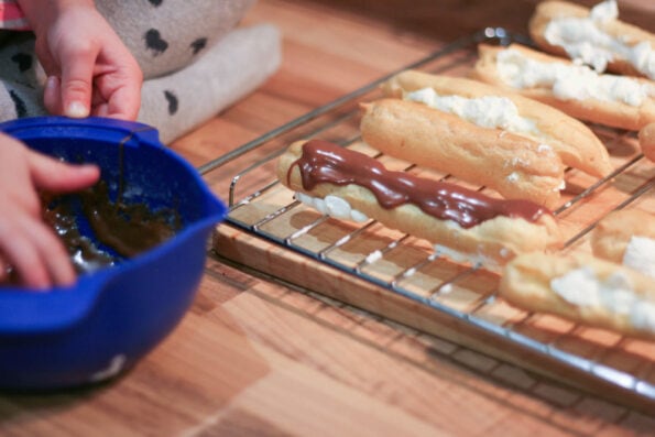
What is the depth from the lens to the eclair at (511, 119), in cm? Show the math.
Edge pixels: (387, 80), (613, 168)
Physical size parallel to the image plane: about 11.8 cm
Size in the image = sqrt((613 - 387)^2 + (168 - 80)^2) = 243 px
Focal length: about 1570 px
Depth = focal length * physical size / size in the image = 1570 * 11.8 / 243 = 76.2 cm
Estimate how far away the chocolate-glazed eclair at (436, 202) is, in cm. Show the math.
Edge pixels: (277, 165), (556, 249)
Physical size parallel to the image plane: about 12.9 cm
Size in the image = sqrt((556 - 277)^2 + (249 - 165)^2) = 291 px
Depth = focal length * physical size / size in the image = 1570 * 12.9 / 291 = 69.6 cm
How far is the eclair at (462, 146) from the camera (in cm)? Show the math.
Edge pixels: (361, 117), (564, 185)
Physical size parallel to the image plane: about 10.2 cm
Size in the image = sqrt((564 - 361)^2 + (185 - 117)^2) = 214 px
Depth = focal length * physical size / size in the image = 1570 * 10.2 / 214 = 74.8 cm
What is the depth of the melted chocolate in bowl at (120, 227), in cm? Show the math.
Edge pixels: (67, 249), (178, 212)
Physical size parallel to the image plane: about 5.2 cm
Size in the image = sqrt((178 - 67)^2 + (249 - 212)^2) = 117 px
Depth = focal length * physical size / size in the image = 1570 * 5.2 / 117 = 69.8 cm
